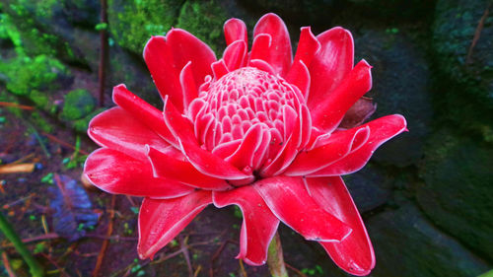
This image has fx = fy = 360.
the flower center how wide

57 mm

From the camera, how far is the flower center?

201 mm

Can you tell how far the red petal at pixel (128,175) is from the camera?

201 mm

